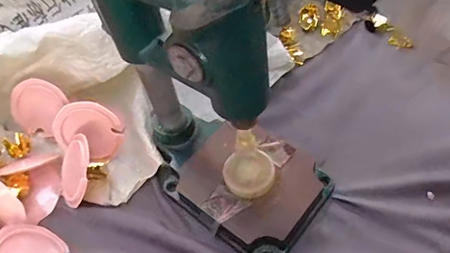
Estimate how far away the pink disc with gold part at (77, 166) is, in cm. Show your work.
Edges: (78, 133), (71, 207)
Actual size ≈ 8.1 cm
Size in the image = √((78 - 71)² + (207 - 133)²) = 74 px
Focal length ≈ 380 px
Depth = focal length · actual size / size in the image = 380 · 8.1 / 74 = 41.6 cm
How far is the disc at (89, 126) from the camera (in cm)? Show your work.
Edges: (51, 128), (123, 128)
Actual size ≈ 8.1 cm
Size in the image = 123 - 51 = 72 px
Depth = focal length · actual size / size in the image = 380 · 8.1 / 72 = 42.8 cm
